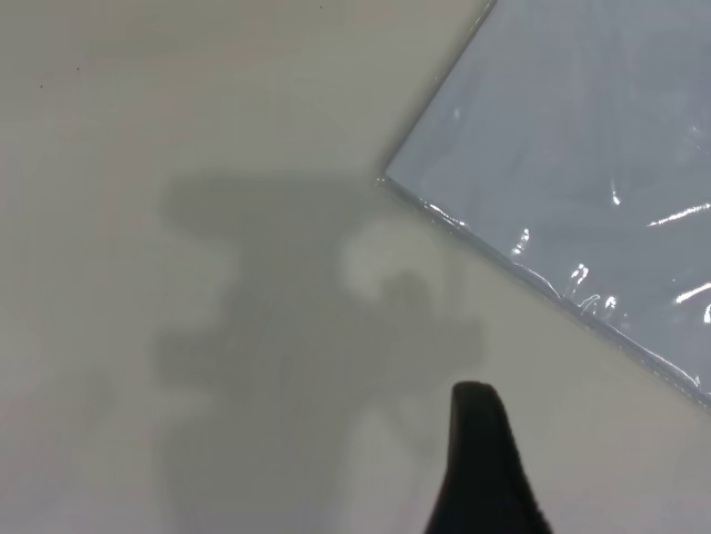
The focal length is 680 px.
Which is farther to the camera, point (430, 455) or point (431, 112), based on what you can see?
point (431, 112)

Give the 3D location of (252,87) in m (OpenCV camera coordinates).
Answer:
(-0.055, -0.093, 0.339)

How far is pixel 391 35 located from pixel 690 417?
0.256 metres

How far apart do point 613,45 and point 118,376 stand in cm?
30.2

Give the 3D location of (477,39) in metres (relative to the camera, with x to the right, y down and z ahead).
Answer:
(0.058, -0.120, 0.349)

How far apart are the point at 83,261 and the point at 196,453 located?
4.30 inches

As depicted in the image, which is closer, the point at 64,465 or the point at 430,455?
the point at 430,455

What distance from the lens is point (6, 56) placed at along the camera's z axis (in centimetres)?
32.6

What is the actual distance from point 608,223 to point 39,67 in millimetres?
293

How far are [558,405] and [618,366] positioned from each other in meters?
0.038

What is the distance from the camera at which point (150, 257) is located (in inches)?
13.24

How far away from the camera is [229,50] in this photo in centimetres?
33.7

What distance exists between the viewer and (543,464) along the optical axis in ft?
1.186

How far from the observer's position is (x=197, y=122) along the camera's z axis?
336 millimetres

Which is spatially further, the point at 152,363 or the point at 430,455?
the point at 152,363

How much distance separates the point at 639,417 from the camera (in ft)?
1.200

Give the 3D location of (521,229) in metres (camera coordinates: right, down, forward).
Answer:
(0.082, -0.024, 0.354)

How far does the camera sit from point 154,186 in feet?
1.100

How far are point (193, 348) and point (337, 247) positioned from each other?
0.288 ft

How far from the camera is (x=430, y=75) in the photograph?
0.347 metres

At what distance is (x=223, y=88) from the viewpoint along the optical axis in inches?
13.27
